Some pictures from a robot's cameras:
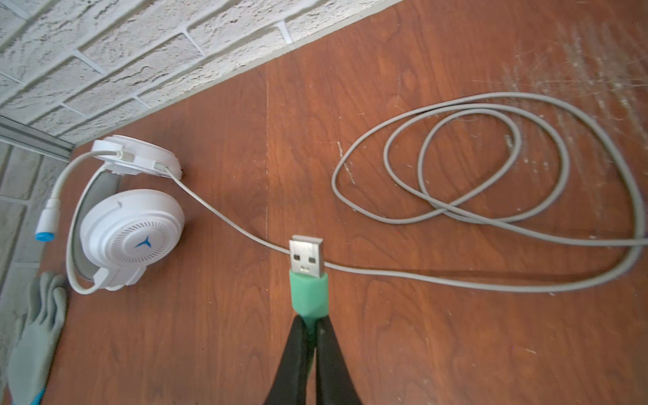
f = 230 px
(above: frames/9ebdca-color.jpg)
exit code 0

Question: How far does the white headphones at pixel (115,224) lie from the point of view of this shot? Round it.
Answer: 0.23m

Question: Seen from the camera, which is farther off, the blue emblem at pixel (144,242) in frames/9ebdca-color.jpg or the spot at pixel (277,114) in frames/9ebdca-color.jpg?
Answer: the spot at pixel (277,114) in frames/9ebdca-color.jpg

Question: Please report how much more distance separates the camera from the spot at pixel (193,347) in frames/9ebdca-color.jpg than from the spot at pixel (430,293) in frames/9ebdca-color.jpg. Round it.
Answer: 0.07m

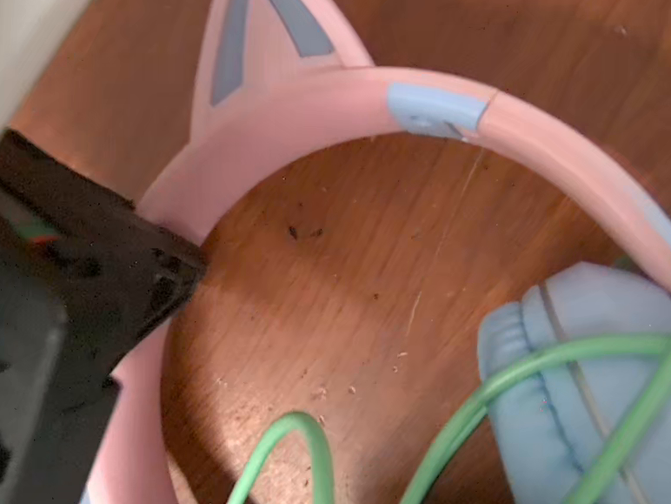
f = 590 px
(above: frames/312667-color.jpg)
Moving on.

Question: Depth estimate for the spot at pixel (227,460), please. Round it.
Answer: 0.20m

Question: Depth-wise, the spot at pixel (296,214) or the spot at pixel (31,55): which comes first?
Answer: the spot at pixel (31,55)

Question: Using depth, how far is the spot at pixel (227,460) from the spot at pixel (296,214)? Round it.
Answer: 0.08m

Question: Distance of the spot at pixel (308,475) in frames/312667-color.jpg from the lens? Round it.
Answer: 0.19m

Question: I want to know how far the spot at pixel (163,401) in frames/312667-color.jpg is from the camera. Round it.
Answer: 0.20m

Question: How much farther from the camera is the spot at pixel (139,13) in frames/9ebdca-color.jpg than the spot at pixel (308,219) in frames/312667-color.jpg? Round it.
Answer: 0.12m

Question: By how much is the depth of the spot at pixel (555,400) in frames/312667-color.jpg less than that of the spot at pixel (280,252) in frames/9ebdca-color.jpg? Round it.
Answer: 0.15m

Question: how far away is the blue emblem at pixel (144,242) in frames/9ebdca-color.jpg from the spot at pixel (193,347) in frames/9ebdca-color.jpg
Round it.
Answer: 0.13m

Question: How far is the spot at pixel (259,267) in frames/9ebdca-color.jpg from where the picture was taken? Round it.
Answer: 0.26m

